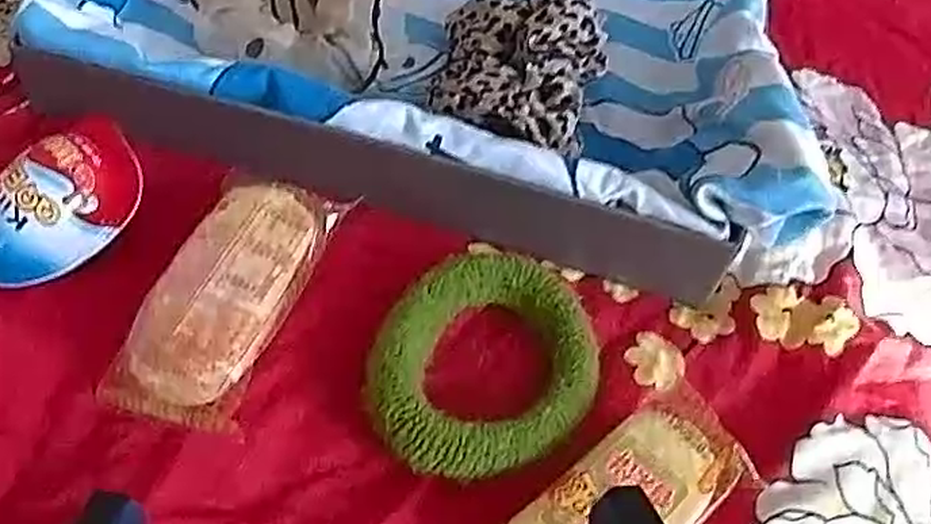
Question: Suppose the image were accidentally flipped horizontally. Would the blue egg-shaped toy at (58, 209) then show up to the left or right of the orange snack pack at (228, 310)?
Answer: Right.

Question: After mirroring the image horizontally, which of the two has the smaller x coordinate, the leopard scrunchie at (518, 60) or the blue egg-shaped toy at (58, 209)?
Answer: The leopard scrunchie.

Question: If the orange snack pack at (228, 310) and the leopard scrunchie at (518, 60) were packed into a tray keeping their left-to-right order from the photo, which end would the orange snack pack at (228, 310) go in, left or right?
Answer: Left.

